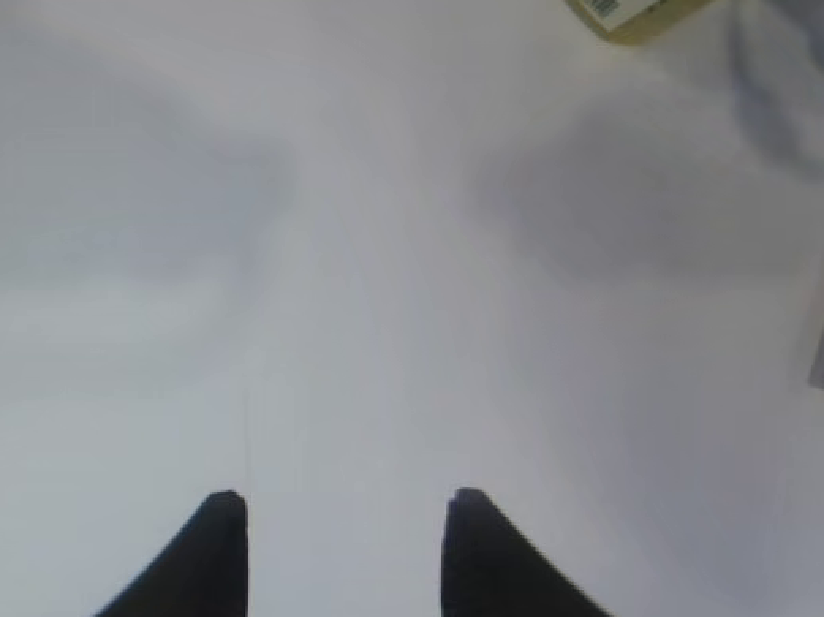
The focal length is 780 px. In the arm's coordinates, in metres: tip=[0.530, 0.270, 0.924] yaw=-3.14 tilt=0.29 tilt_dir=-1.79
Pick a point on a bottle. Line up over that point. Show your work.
Bottle: at (623, 13)
Where the gripper would land: (310, 397)
Offset right in the picture ≈ 0.092 m
Offset up in the picture ≈ 0.121 m
Picture right, in the arm's axes = (cos(yaw), sin(yaw)) = (cos(-3.14), sin(-3.14)) = (-1.000, -0.002)
Picture up, in the arm's axes = (-sin(yaw), cos(yaw)) = (0.002, -1.000)
Move = offset right * picture right + offset up * picture up = 0.092 * (-1.000, -0.002) + 0.121 * (0.002, -1.000) = (-0.092, -0.121) m
New position = tip + move = (0.530, 0.270) + (-0.092, -0.121) = (0.438, 0.149) m
Length of the move = sqrt((-0.092)^2 + (-0.121)^2) = 0.152 m
Lined up already (within 0.02 m)? 0.152 >= 0.02, so no
